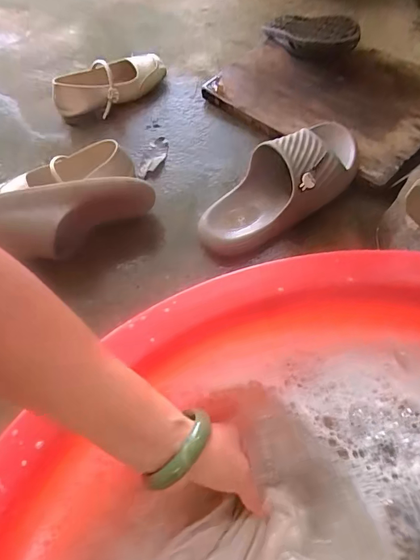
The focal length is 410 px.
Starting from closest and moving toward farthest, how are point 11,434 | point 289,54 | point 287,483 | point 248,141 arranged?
point 11,434 < point 287,483 < point 248,141 < point 289,54

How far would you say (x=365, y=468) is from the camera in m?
0.34

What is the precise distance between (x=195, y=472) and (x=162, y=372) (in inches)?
3.46

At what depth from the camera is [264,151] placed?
58.3 centimetres

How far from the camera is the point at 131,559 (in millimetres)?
331

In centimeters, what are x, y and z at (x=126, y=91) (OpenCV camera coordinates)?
(-15.5, -34.9, 75.3)

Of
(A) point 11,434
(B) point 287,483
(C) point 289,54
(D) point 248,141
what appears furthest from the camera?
(C) point 289,54

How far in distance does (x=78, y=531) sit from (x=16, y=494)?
71 millimetres

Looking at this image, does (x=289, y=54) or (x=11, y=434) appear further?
(x=289, y=54)

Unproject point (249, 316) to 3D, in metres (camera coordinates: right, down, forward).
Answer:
(0.036, 0.034, 0.376)

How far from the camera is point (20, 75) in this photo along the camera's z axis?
80.5cm

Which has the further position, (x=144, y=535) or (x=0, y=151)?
(x=0, y=151)

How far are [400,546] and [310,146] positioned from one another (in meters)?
0.47

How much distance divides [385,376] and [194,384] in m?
0.18

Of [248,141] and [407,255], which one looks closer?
[407,255]

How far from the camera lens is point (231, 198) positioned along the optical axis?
615mm

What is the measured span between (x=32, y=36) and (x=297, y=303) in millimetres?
853

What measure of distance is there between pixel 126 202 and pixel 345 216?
35.5cm

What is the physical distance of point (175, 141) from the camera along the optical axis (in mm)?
709

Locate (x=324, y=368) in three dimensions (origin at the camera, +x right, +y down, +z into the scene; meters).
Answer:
(0.110, 0.085, 0.388)

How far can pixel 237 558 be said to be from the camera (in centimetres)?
33.0

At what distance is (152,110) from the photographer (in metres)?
0.75

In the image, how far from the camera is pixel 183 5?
2.822 ft
